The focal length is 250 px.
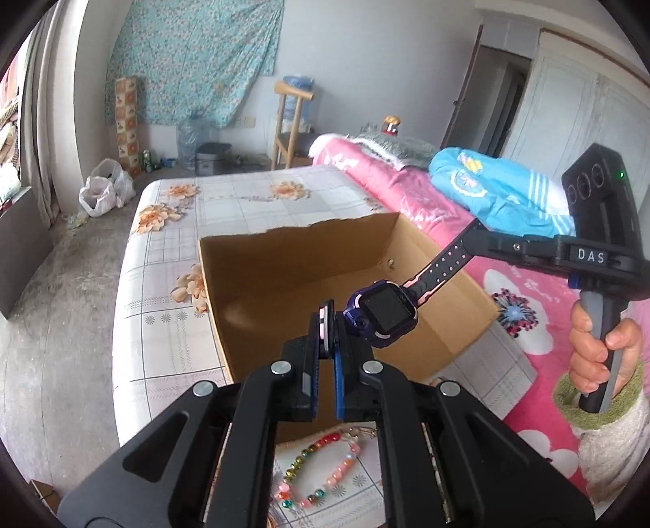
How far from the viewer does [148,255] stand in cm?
34.2

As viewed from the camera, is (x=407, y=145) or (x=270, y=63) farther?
(x=270, y=63)

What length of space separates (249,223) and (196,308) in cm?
21.7

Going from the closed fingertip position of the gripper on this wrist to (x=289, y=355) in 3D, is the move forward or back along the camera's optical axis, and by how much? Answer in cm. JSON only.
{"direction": "back", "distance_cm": 4.4}

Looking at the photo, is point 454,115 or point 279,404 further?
point 454,115

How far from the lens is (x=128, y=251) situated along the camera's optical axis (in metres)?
0.343

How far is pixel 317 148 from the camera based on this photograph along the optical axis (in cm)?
91.3

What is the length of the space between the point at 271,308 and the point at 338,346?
0.256 meters

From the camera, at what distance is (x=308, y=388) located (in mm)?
72

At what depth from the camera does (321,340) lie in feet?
0.311

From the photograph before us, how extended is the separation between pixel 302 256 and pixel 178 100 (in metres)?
1.902

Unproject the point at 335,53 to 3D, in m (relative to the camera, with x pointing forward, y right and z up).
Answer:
(1.561, 0.074, 1.709)

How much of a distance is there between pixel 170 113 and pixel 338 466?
2.142 m

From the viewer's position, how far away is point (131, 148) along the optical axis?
4.142 feet

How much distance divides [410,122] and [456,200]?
2052mm

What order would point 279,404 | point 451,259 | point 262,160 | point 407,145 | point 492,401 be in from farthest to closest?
point 262,160, point 407,145, point 492,401, point 451,259, point 279,404

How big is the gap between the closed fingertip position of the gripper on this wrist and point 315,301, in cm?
22.3

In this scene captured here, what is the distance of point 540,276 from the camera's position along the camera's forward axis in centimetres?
51.4

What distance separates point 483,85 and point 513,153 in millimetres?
1090

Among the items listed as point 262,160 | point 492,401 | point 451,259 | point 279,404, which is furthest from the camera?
point 262,160

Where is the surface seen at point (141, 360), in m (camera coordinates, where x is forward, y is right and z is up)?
(0.218, -0.222, -0.122)

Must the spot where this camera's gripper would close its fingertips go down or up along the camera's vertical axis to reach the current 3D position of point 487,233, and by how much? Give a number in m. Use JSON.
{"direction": "up", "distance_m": 0.051}

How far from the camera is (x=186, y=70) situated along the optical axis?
47.71 inches

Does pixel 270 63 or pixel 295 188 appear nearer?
pixel 295 188

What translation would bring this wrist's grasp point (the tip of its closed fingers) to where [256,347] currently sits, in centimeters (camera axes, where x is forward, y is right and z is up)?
(14.9, -8.5, -7.2)

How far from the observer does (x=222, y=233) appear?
42.8 centimetres

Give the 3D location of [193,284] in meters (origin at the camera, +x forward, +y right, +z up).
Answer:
(0.328, -0.196, -0.038)
